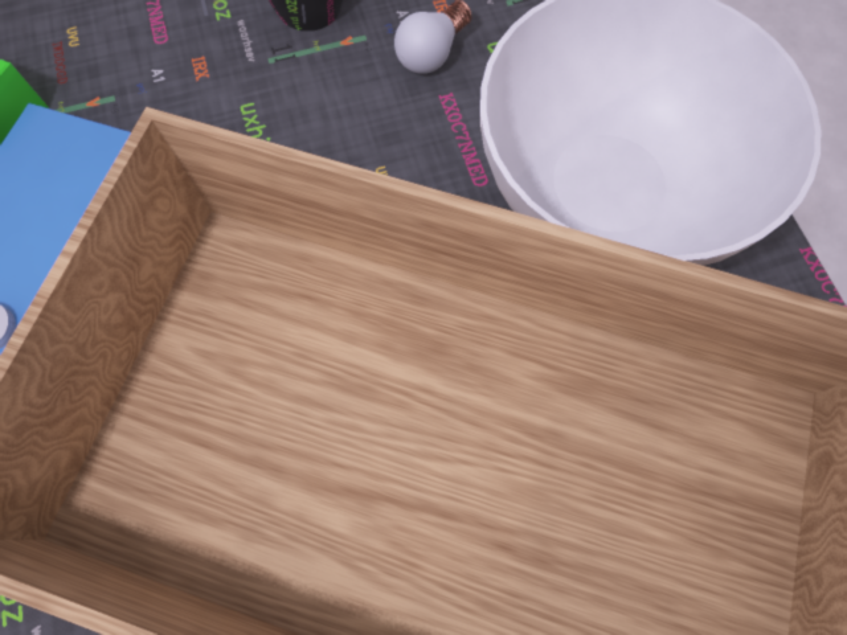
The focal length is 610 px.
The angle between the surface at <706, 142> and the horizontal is 45 degrees.
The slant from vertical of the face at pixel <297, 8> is 14 degrees.
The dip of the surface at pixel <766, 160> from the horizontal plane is 64 degrees.
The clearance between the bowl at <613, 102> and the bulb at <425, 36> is 0.056m.
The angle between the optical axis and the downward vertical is 20 degrees.
